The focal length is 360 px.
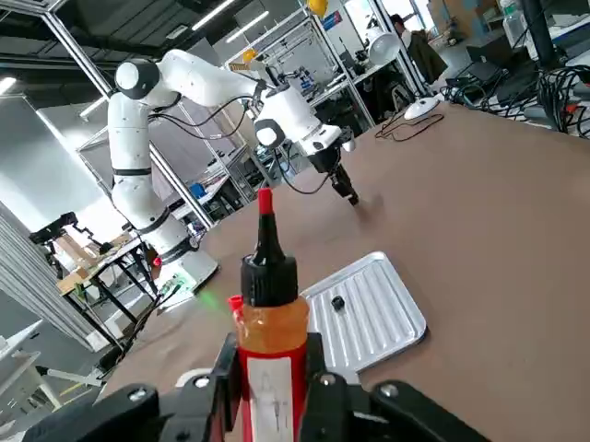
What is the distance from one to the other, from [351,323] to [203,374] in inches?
18.75

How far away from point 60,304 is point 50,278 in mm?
267

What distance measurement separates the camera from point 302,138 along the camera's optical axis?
2.787 ft

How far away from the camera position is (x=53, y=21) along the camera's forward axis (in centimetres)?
145.8

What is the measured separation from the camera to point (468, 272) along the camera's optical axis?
20.63 inches

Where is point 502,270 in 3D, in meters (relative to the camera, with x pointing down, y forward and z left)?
(0.066, 0.489, -0.285)

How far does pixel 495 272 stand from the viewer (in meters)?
0.494

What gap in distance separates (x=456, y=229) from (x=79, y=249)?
3.449m

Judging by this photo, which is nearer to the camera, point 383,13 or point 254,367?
point 254,367

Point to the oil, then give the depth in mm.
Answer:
(268, 342), 125 mm

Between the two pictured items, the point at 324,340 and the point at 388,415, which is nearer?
the point at 388,415

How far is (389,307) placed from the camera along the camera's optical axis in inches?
21.52

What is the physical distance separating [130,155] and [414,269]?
80.8cm

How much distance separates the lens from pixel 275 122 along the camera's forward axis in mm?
854

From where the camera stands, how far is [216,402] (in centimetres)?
10.5

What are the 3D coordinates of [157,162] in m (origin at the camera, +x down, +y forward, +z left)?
(-0.280, 1.655, 0.647)

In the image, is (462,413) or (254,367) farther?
(462,413)

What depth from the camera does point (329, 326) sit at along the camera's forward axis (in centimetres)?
59.2
